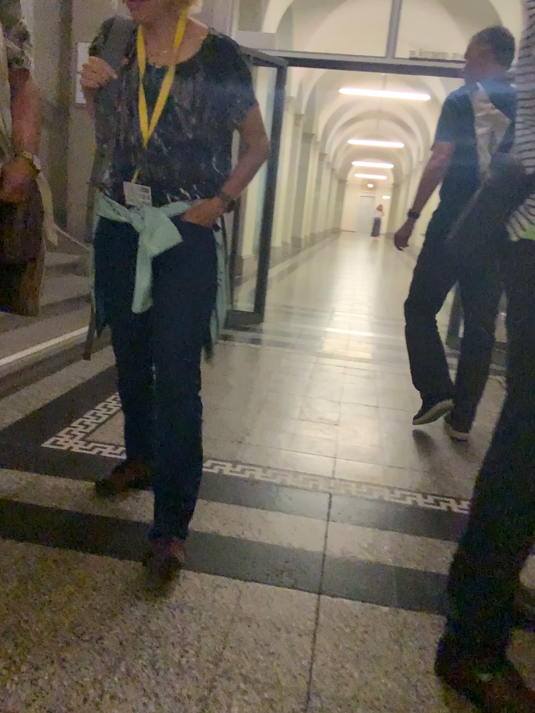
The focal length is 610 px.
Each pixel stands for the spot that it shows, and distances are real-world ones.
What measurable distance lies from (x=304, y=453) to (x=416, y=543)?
726 millimetres

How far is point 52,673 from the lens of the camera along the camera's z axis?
1.26 meters

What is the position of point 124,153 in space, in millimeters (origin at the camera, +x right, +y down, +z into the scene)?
(-386, -551, 1655)

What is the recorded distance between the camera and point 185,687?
49.5 inches

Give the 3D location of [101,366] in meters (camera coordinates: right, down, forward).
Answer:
(-0.91, 0.06, 3.35)

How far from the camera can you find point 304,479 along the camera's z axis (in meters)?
2.30

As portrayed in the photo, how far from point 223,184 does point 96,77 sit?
0.44m

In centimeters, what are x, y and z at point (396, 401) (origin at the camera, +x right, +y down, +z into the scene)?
(71, 25, 338)

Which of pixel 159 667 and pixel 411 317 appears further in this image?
pixel 411 317

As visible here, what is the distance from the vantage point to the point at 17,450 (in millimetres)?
2288

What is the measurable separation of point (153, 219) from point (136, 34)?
49 cm

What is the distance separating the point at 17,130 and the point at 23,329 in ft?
6.74

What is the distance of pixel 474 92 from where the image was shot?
7.91 ft

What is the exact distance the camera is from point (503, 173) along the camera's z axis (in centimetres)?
128

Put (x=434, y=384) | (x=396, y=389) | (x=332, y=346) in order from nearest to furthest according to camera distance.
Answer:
(x=434, y=384) < (x=396, y=389) < (x=332, y=346)

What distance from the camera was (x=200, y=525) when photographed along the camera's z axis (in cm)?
189

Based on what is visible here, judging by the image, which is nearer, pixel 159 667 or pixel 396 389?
pixel 159 667

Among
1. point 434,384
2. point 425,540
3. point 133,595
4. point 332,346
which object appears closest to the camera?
point 133,595

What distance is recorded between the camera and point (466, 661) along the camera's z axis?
1320mm

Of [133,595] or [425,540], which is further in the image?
[425,540]

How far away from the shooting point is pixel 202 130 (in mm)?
1650

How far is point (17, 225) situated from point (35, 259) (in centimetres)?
13

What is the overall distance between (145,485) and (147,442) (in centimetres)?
15
